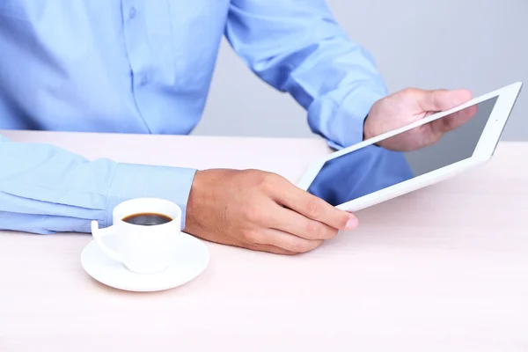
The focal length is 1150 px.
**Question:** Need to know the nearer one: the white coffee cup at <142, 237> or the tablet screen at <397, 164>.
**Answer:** white coffee cup

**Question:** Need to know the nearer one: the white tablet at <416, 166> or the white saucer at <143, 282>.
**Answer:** white saucer

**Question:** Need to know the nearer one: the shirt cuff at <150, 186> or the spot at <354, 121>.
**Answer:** shirt cuff at <150, 186>

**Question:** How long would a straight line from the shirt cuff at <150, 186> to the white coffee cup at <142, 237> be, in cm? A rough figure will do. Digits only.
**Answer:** 13

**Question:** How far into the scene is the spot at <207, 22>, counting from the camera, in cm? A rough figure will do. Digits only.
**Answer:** 144

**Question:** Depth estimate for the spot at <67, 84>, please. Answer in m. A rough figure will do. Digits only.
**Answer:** 1.33

